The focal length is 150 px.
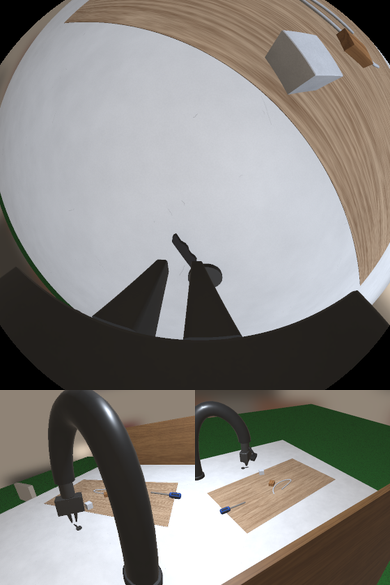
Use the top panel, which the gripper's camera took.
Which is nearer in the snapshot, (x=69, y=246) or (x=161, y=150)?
(x=161, y=150)

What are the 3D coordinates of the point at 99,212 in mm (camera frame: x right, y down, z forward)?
(-66, 12, 86)

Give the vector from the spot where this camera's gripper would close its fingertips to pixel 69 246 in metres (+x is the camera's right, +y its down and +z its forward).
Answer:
(-0.115, 0.013, 0.029)

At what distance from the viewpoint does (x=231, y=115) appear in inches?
2.67

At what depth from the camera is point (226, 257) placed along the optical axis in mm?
88

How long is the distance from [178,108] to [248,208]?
0.221 feet

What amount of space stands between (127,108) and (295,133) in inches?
3.96

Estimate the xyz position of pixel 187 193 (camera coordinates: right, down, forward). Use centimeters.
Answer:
(-0.4, -0.1, 7.9)

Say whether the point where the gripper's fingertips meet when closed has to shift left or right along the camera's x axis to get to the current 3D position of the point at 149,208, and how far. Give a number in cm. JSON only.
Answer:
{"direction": "left", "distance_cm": 1.9}

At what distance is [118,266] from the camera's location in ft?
0.318

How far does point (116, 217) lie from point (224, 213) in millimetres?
68

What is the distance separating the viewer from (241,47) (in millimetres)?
54

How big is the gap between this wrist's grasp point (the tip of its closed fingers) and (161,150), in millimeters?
63

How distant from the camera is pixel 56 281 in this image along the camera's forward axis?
0.126 m

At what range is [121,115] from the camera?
70 mm

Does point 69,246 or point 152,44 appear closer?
point 152,44

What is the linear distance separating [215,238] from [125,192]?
61 millimetres

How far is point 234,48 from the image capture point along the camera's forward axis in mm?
55

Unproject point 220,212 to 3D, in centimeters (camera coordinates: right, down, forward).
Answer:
(1.4, 1.0, 8.1)

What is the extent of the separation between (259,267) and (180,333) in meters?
0.137

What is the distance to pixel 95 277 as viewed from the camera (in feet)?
0.344

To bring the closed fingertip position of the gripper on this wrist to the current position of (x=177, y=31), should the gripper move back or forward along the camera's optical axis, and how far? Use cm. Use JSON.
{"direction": "back", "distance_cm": 1.7}

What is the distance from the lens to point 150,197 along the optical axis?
0.265 feet

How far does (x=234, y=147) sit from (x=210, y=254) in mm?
66
